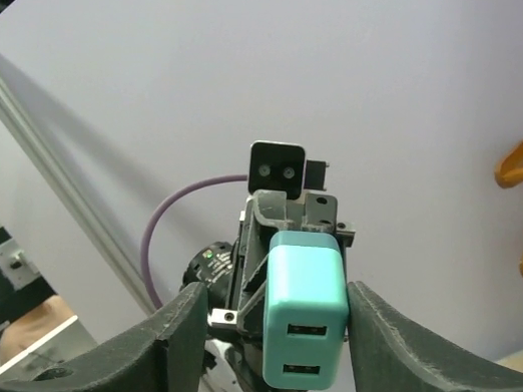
How far laterally do the gripper fingers have to travel to be aligned with the teal two-port plug in centimetres?
Answer:
right 0.9
